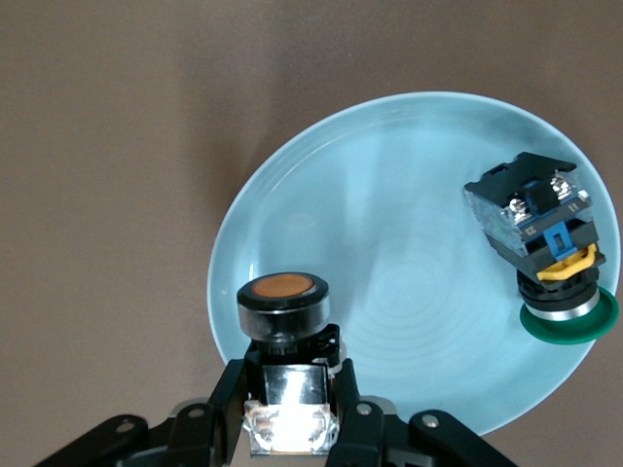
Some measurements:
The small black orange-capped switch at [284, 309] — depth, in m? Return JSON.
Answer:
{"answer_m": 0.130}
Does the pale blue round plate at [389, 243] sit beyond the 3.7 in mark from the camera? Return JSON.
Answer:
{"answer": true}
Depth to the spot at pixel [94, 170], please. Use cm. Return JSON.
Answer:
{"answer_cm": 16.5}
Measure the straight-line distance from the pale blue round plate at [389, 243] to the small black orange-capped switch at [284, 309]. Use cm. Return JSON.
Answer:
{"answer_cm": 7.0}
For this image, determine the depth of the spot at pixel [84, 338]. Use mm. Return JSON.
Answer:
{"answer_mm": 198}
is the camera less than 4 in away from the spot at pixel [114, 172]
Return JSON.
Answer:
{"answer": false}
